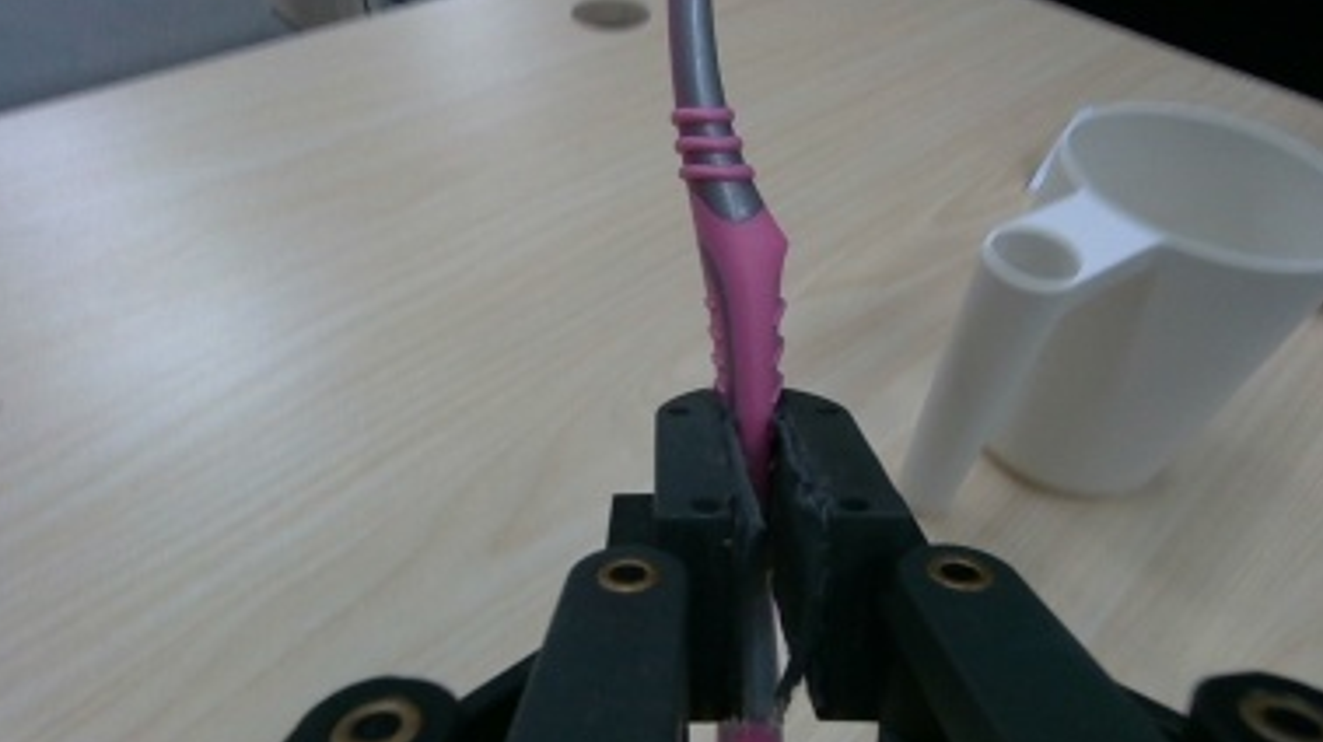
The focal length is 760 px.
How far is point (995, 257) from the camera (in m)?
0.164
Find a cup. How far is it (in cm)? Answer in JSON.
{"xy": [1170, 309], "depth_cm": 18.0}
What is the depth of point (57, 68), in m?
1.647
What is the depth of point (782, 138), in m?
0.382
